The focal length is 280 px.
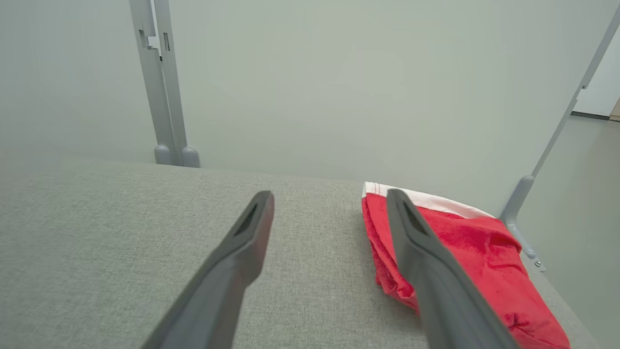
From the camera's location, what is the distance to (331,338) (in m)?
0.209

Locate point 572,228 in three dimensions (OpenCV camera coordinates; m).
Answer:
(1.058, 0.216, 1.082)

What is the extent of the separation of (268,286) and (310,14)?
21.64 inches

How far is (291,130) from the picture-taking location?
71.9 centimetres

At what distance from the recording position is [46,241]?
254 mm

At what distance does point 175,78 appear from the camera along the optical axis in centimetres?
65.2

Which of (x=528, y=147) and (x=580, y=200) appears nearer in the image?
(x=528, y=147)

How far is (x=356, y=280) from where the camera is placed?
0.846 feet

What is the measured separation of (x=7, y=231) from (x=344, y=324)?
1.039 ft

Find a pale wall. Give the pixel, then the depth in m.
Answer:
[353,57], 0.629 m

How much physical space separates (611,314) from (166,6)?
1361mm

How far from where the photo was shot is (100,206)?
0.306 m

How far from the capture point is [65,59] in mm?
629

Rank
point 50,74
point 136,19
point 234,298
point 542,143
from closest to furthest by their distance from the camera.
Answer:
point 234,298 < point 136,19 < point 50,74 < point 542,143

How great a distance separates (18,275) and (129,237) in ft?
0.269

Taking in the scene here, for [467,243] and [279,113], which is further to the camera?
[279,113]

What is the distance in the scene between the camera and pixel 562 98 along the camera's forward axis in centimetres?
67.7

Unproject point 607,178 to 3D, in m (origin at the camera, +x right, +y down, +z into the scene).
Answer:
(1.724, 0.024, 1.538)
